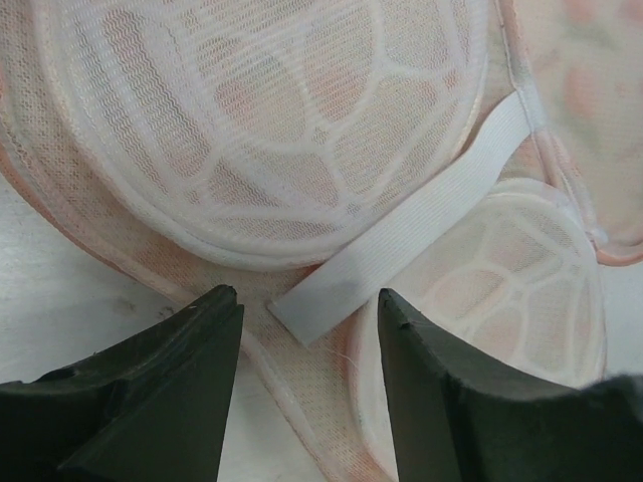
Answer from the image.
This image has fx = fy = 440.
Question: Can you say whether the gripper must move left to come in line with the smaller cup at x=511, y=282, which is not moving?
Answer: no

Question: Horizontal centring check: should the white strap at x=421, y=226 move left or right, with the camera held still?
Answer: left

